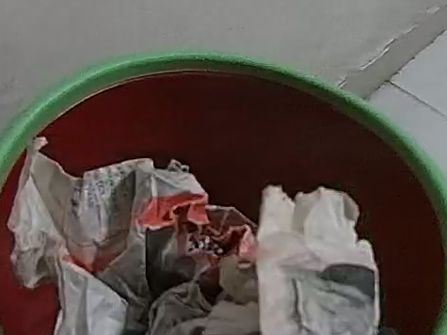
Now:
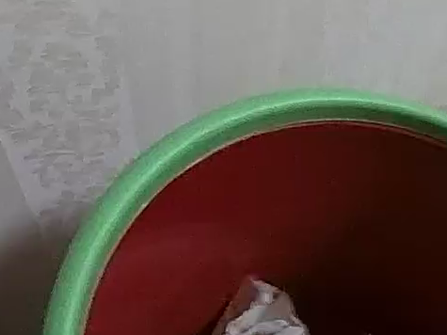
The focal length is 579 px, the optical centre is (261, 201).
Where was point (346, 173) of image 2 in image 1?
[187, 115]
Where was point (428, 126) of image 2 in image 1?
[239, 68]
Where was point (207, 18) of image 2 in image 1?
[83, 23]
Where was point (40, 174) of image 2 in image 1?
out of view
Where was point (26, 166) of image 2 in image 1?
out of view
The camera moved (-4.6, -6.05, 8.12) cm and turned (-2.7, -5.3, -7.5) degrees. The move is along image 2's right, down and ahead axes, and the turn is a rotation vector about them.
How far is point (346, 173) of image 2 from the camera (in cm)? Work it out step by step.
In image 1: (187, 115)
Lens distortion: small
With the camera's turn undone = (187, 115) rotated by (2.7, 5.3, 7.5) degrees = (254, 82)
Disparity in x = 254 − 346 = -92 px
Pixels from centre = 254 − 261 = -7 px
Depth = (focal length × move right − pixels from centre × move ahead) / disparity = (579 × (-4.6) − (-7) × 8.12) / (-92) = (-2663.4 − (-56.84)) / (-92) = -2606.56 / (-92) = 28.3 cm
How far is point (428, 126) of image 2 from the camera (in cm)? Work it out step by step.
In image 1: (239, 68)
Lens distortion: too large to triangulate
Depth ≈ 25.2 cm
